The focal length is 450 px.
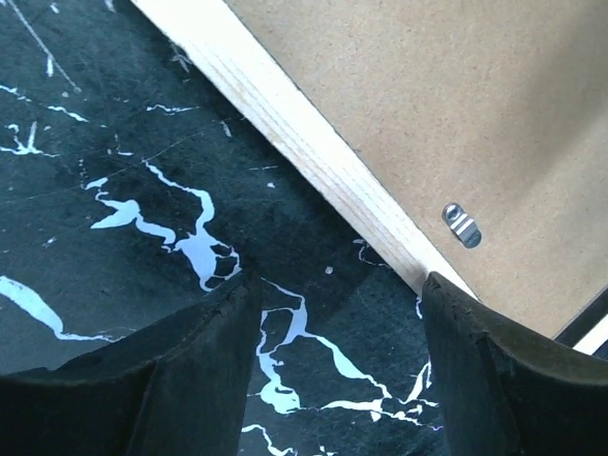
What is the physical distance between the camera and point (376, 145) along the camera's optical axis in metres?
0.133

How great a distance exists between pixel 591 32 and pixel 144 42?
139 mm

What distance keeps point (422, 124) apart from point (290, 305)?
0.253ft

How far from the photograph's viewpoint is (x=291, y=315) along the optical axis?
0.163 m

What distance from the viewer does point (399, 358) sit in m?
0.188

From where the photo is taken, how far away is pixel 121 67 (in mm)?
117

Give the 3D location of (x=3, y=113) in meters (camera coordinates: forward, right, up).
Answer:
(0.114, -0.072, 0.028)

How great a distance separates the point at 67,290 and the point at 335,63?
0.329 ft

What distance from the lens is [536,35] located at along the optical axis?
0.436ft

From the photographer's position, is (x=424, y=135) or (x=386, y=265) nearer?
(x=424, y=135)

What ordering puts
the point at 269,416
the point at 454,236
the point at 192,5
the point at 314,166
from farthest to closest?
the point at 269,416
the point at 454,236
the point at 314,166
the point at 192,5

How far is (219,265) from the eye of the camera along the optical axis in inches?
5.79

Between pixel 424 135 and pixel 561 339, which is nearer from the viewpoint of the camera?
pixel 424 135

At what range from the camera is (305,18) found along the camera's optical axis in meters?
0.113

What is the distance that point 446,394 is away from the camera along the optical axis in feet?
0.357

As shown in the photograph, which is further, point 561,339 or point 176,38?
point 561,339

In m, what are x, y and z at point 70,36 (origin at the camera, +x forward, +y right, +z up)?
(0.111, -0.055, 0.046)

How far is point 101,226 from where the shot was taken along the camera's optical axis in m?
0.132

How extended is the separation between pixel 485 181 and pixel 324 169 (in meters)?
0.061

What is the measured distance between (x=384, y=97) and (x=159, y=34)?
0.062 m

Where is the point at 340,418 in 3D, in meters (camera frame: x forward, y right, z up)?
(0.193, 0.016, -0.082)

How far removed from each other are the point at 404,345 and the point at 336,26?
0.129m

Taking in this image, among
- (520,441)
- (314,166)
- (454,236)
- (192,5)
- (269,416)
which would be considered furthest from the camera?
(269,416)
